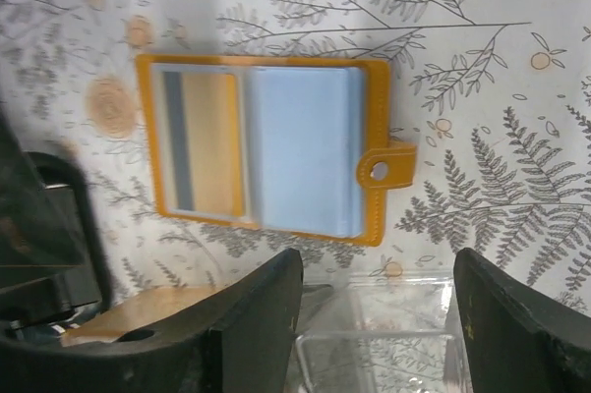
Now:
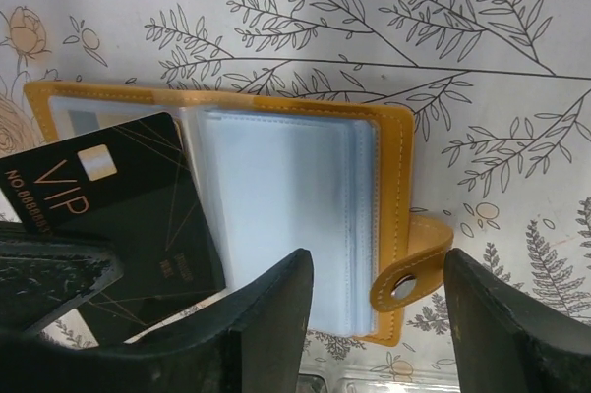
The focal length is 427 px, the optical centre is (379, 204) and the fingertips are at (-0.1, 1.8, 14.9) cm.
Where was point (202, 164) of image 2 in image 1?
[249, 109]
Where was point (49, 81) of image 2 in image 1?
[151, 53]
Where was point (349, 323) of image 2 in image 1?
[350, 224]
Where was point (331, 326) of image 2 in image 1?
[332, 228]
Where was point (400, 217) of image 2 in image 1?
[382, 138]
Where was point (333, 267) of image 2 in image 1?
[334, 174]
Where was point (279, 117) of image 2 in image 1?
[302, 68]
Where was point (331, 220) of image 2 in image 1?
[334, 141]
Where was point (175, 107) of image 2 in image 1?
[234, 66]
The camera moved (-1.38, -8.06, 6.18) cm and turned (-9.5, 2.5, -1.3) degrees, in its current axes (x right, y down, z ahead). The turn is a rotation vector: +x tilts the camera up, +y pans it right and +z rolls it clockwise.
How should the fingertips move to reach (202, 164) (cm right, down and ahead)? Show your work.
Match in image 1: (249, 109)
Lens distortion: small
Corrected for the turn = (249, 109) rotated by (9.5, -2.5, 1.3) degrees = (224, 26)
Shift in y = 26 - 164 = -138 px
Pixels from centre = 26 - 204 = -178 px
Depth = (focal length · move down - pixels from centre · move ahead) / shift = (427 · (-8.06) - (-178) · 6.18) / (-138) = (-3441.62 - (-1100.04)) / (-138) = -2341.58 / (-138) = 17.0 cm
Right of the camera = (x - centre x) · depth / focal length = (202 - 379) · 17.0 / 427 = -7.0 cm
Down from the camera = (y - centre y) · depth / focal length = (164 - 204) · 17.0 / 427 = -1.6 cm
From the fingertips = (right, down, depth) - fingertips = (-7.0, -1.6, 17.0) - (-0.1, 1.8, 14.9) = (-6.9, -3.4, 2.1) cm
Would the fingertips close on that exact spot? no
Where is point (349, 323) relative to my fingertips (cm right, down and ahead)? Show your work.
Match in image 1: (350, 224)
Lens distortion: small
Corrected for the turn = (350, 224) rotated by (9.5, -2.5, 1.3) degrees = (331, 152)
Shift in y = 152 - 323 = -171 px
Pixels from centre = 152 - 204 = -52 px
Depth = (focal length · move down - pixels from centre · move ahead) / shift = (427 · (-8.06) - (-52) · 6.18) / (-171) = (-3441.62 - (-321.36)) / (-171) = -3120.26 / (-171) = 18.2 cm
Right of the camera = (x - centre x) · depth / focal length = (349 - 379) · 18.2 / 427 = -1.3 cm
Down from the camera = (y - centre y) · depth / focal length = (323 - 204) · 18.2 / 427 = 5.1 cm
From the fingertips = (right, down, depth) - fingertips = (-1.3, 5.1, 18.2) - (-0.1, 1.8, 14.9) = (-1.2, 3.3, 3.3) cm
Would the fingertips close on that exact spot? no
